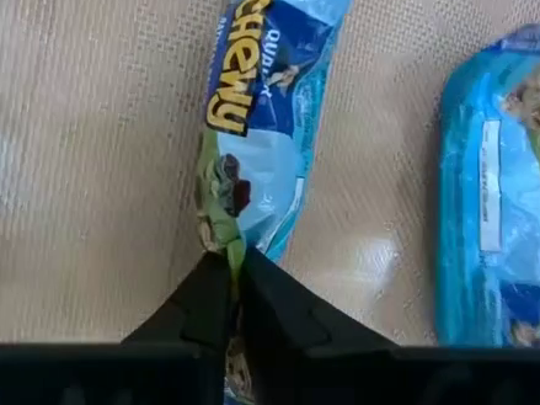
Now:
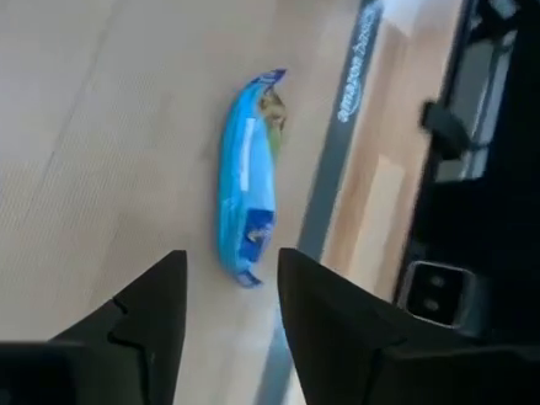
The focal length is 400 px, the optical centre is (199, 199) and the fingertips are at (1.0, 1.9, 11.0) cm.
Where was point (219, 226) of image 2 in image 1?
[444, 315]
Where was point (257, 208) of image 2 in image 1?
[523, 282]
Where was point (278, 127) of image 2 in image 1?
out of view
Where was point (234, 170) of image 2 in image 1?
[466, 213]
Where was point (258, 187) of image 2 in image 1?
[526, 247]
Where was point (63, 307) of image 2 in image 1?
out of view
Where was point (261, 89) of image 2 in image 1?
[522, 67]
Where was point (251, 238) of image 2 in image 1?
[522, 340]
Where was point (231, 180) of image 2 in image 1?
[461, 230]
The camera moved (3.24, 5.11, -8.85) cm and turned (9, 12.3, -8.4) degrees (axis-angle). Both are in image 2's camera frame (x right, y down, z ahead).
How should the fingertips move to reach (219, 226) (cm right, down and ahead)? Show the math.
In image 1: (444, 315)
Lens distortion: small
With the camera's turn undone = (444, 315) rotated by (-9, -12.3, 8.4) degrees = (327, 400)
Shift in y = 400 − 226 = 174 px
Pixels from centre = 400 − 199 = 201 px
Depth = (focal length × move down − pixels from centre × move ahead) / shift = (400 × 5.11 − 201 × (-8.85)) / 174 = (2044 − (-1778.85)) / 174 = 3822.85 / 174 = 22.0 cm
Right of the camera = (x − centre x) × depth / focal length = (219 − 199) × 22.0 / 400 = 1.1 cm
Down from the camera = (y − centre y) × depth / focal length = (226 − 199) × 22.0 / 400 = 1.5 cm
Offset = (right, down, depth) − fingertips = (1.1, 1.5, 22.0) − (1.0, 1.9, 11.0) = (0.1, -0.4, 11.0) cm
Between the fingers? no
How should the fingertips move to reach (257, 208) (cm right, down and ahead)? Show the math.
In image 1: (523, 282)
Lens distortion: small
With the camera's turn undone = (523, 282) rotated by (-9, -12.3, 8.4) degrees = (395, 372)
Shift in y = 372 − 208 = 164 px
Pixels from centre = 372 − 199 = 173 px
Depth = (focal length × move down − pixels from centre × move ahead) / shift = (400 × 5.11 − 173 × (-8.85)) / 164 = (2044 − (-1531.05)) / 164 = 3575.05 / 164 = 21.8 cm
Right of the camera = (x − centre x) × depth / focal length = (257 − 199) × 21.8 / 400 = 3.2 cm
Down from the camera = (y − centre y) × depth / focal length = (208 − 199) × 21.8 / 400 = 0.5 cm
Offset = (right, down, depth) − fingertips = (3.2, 0.5, 21.8) − (1.0, 1.9, 11.0) = (2.2, -1.4, 10.8) cm
Between the fingers? no
